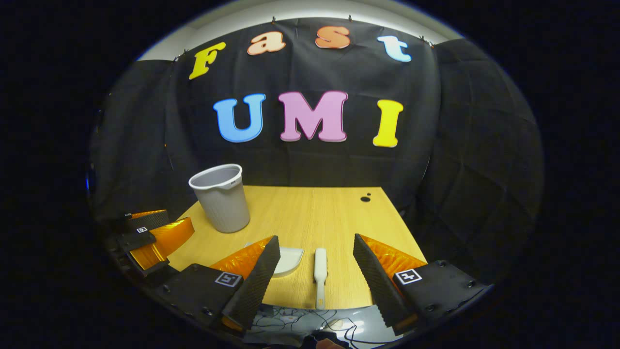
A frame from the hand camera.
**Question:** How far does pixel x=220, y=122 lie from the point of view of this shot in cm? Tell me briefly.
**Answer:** Around 69.2 centimeters.

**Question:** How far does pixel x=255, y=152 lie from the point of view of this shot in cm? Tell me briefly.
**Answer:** Around 78.7 centimeters.

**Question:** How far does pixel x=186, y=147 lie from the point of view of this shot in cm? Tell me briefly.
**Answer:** Around 74.4 centimeters.

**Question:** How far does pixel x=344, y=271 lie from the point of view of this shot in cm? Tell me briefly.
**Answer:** Around 38.7 centimeters.

